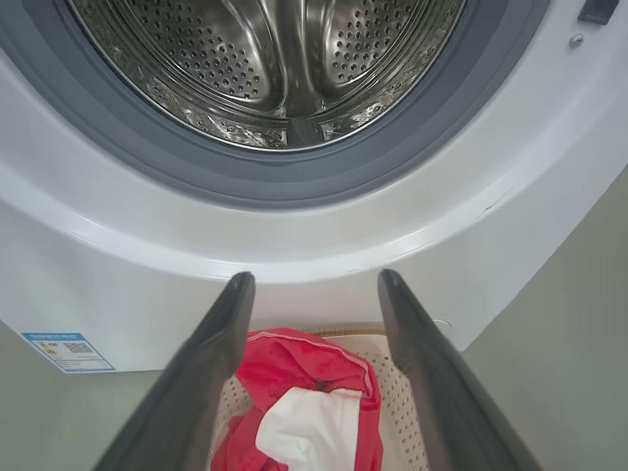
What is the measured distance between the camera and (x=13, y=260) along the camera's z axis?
10.33 inches

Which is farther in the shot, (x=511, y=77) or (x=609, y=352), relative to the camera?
(x=609, y=352)

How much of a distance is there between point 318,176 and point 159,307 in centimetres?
21.4

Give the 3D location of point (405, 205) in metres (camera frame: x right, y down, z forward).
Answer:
(0.080, -0.026, 0.277)

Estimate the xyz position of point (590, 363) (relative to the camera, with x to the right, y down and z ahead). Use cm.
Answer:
(44.1, 20.5, 49.5)

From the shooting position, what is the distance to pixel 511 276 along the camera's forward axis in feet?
1.124

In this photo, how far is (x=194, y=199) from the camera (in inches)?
10.09

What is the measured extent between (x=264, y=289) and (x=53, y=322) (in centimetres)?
23.0

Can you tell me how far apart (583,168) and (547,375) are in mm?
383

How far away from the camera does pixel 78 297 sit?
305mm

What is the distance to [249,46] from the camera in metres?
0.473

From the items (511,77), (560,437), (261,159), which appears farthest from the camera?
(560,437)

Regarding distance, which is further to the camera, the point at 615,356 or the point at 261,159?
the point at 615,356

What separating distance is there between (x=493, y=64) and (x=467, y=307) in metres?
0.278

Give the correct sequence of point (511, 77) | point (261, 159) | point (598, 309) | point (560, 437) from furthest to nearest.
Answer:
point (598, 309)
point (560, 437)
point (261, 159)
point (511, 77)

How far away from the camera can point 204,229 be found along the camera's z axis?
279 millimetres

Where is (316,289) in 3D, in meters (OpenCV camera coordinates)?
(0.004, 0.055, 0.326)

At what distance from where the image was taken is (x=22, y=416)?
15.72 inches

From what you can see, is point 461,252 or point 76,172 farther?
point 461,252

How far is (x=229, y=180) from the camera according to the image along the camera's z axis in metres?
0.251

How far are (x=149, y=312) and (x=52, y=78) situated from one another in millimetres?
230

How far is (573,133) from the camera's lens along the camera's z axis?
0.733 ft

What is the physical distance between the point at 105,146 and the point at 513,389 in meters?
0.574
